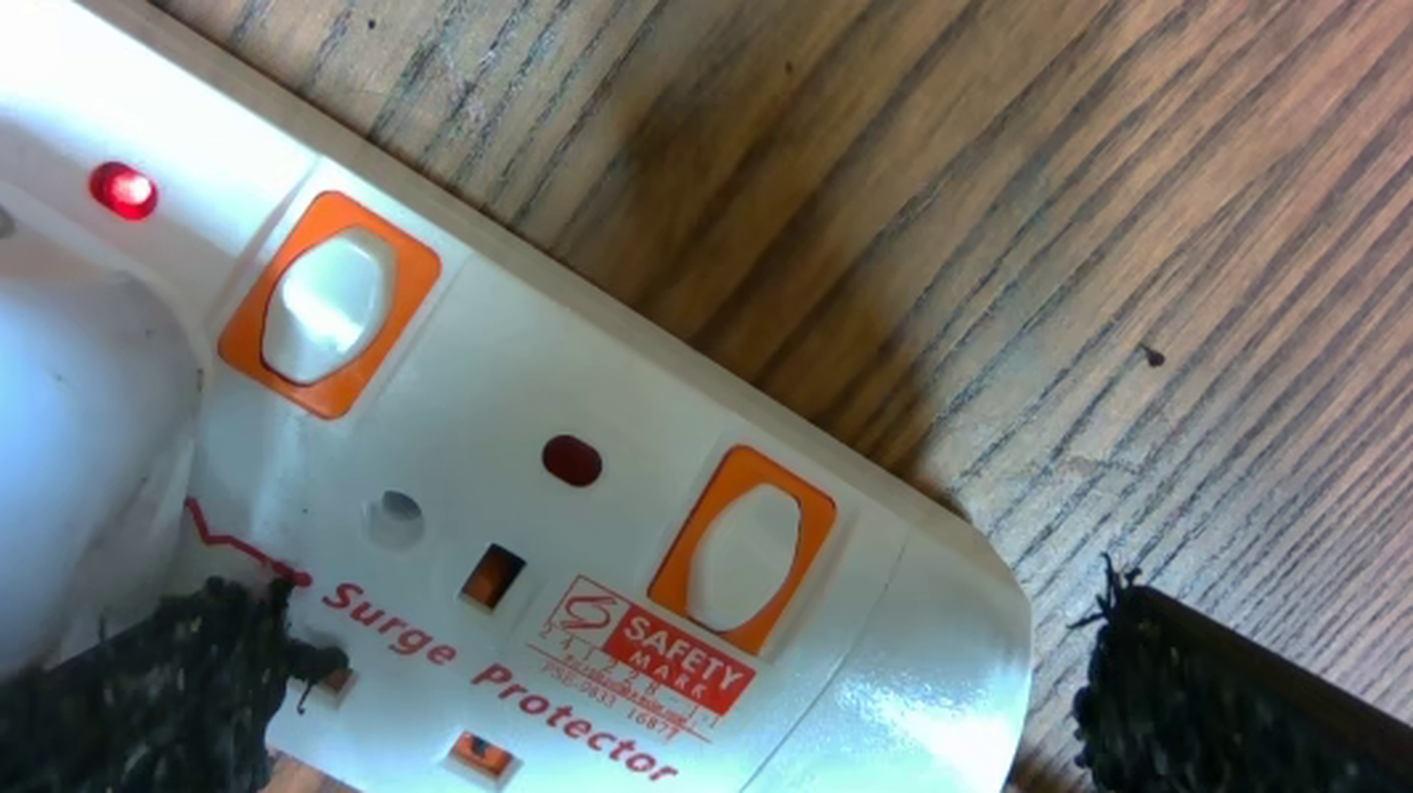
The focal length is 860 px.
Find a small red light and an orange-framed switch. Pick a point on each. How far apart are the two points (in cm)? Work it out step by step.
Small red light: pixel (123, 186), depth ~ 9.0 cm
Orange-framed switch: pixel (353, 255), depth ~ 9.5 cm
Difference in the image plane ~ 2.4 cm
Depth difference = 9.5 - 9.0 = 0.5 cm
Straight-line distance = sqrt(difference in the image plane**2 + depth difference**2) = sqrt(2.4**2 + 0.5**2) = 2.5 cm
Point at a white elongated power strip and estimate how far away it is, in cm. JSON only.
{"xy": [648, 600], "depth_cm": 10.2}
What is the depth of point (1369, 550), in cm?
13.0
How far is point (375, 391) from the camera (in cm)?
9.7
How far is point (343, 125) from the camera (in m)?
0.110
